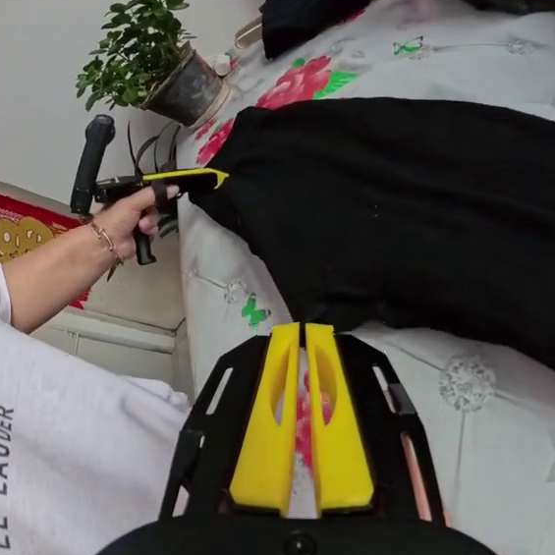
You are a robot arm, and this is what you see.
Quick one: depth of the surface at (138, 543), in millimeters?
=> 34 millimeters.
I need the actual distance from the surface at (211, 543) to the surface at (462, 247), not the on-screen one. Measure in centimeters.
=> 18.5 centimeters.
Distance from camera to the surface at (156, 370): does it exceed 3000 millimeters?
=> Nope.
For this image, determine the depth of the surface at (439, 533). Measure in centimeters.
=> 3.3 centimeters.
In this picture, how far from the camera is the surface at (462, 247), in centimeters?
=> 15.0 centimeters.
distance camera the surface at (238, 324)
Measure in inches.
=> 11.7 inches.
